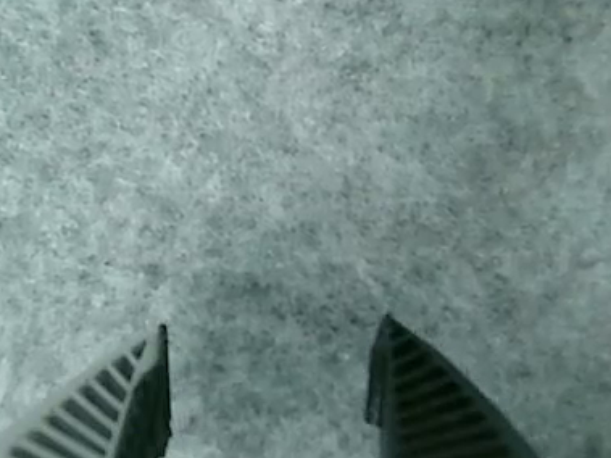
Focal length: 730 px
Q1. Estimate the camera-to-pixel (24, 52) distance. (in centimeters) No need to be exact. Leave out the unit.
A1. 12

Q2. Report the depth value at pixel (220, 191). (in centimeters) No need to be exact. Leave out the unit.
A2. 12

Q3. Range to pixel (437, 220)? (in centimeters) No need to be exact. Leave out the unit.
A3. 13

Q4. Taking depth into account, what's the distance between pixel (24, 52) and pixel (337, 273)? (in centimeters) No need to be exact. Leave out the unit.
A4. 6

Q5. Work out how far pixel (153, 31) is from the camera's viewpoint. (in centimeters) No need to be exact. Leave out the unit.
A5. 12

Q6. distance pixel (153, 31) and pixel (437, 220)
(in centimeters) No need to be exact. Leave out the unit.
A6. 6

